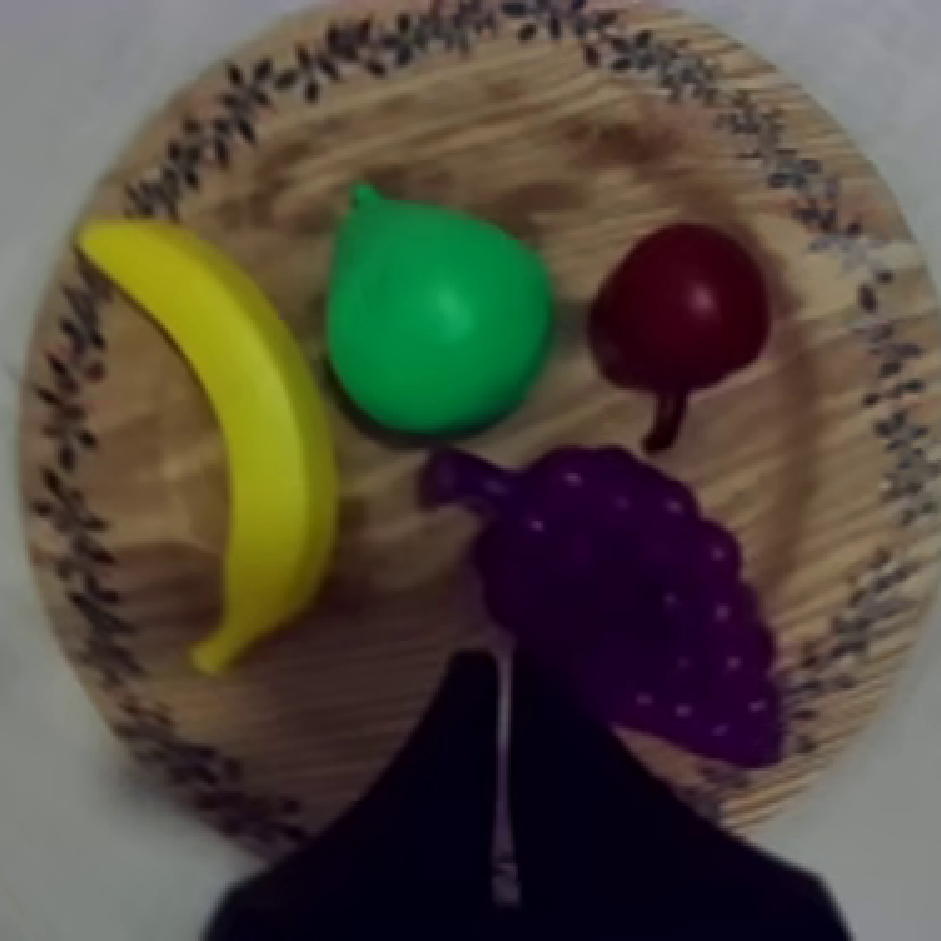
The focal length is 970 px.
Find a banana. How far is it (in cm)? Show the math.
Location: (171, 269)
Edges: (175, 226), (283, 624)
Apparent size = √((283 − 175)² + (624 − 226)²) = 412 px
Actual size ≈ 13.3 cm
Distance = focal length × actual size ÷ apparent size = 970 × 13.3 ÷ 412 = 31.3 cm
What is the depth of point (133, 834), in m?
0.328
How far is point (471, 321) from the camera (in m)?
0.262
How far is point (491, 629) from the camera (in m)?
0.318
